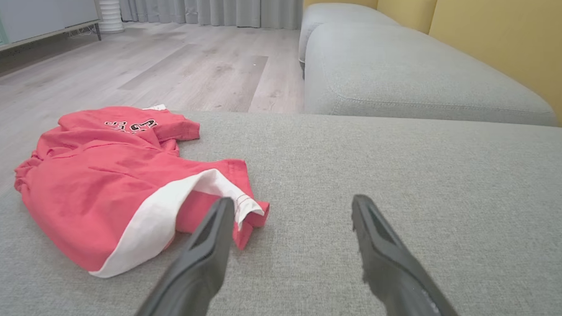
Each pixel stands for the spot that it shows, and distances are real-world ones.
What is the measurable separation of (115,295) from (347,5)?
2.646 meters

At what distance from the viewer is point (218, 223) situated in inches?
3.53

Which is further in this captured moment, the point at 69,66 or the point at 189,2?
the point at 189,2

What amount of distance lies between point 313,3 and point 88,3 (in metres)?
1.875

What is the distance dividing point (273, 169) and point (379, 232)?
9.64 inches

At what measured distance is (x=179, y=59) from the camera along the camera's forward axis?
2.267 m

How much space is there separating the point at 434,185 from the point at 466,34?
1.190 meters

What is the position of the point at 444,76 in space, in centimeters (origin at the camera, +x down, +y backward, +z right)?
(-20.3, -74.7, 40.3)

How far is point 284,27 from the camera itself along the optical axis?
145.74 inches

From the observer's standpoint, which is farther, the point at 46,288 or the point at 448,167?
the point at 448,167

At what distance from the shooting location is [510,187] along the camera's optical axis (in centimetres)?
29.8

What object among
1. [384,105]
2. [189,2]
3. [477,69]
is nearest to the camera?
[384,105]

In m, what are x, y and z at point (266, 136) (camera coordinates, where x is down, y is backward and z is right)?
(-0.028, -0.401, -0.019)

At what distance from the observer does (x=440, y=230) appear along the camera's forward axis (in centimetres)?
24.8

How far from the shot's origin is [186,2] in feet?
11.970

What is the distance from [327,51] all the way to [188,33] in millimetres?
2577

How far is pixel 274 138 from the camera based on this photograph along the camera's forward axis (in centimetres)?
39.3

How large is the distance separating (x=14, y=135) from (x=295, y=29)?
10.142 feet

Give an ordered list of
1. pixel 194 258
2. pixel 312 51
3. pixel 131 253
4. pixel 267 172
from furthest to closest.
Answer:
pixel 312 51
pixel 267 172
pixel 131 253
pixel 194 258

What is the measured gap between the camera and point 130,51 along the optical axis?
245.1 cm

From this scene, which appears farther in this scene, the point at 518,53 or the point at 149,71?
the point at 149,71

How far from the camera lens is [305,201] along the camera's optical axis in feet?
0.916

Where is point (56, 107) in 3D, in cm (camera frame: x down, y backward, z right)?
(-24.1, -146.7, -106.2)
